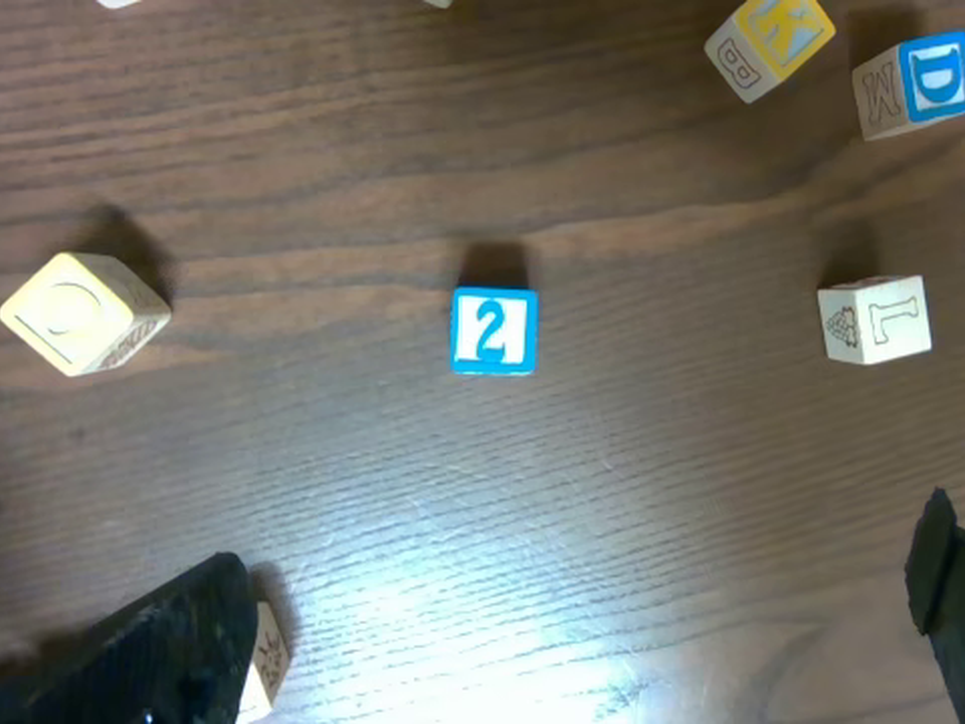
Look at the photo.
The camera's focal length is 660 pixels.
Vertical direction from the gripper axis to the pale end cube @ <268, 666> in wrist view = down
lateral correction for the pale end cube @ <268, 666> = left
axial distance tip to the pale end cube @ <268, 666> (inches) = 3.9
end effector advance needed to reach the pale block @ <85, 312> (inches) = 4.8
lateral correction for the pale block @ <85, 312> = left
